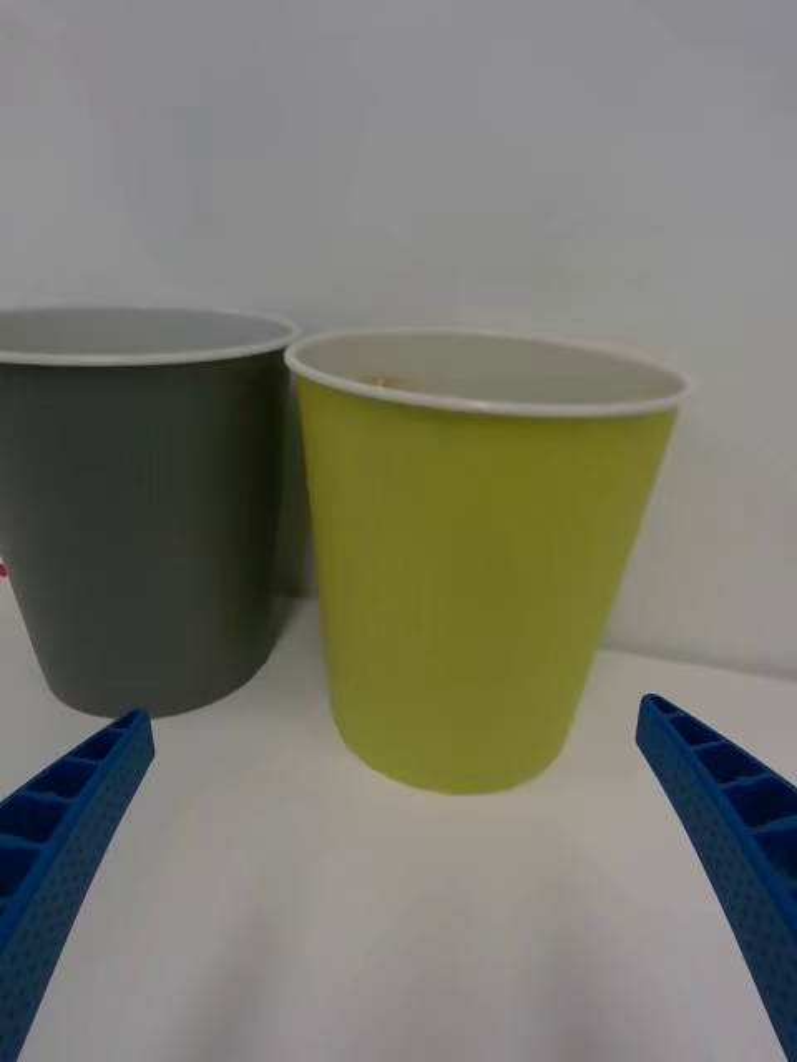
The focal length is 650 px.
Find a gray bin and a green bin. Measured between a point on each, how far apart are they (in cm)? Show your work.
Gray bin: at (141, 516), depth ≈ 34.0 cm
Green bin: at (475, 579), depth ≈ 29.7 cm
Gap across the image ≈ 17.2 cm
Depth gap = 34.0 - 29.7 = 4.3 cm
Straight-line distance = √(gap across the image² + depth gap²) = √(17.2² + 4.3²) = 17.7 cm
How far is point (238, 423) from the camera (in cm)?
34.7
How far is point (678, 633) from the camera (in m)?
0.50
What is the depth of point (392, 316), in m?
0.44
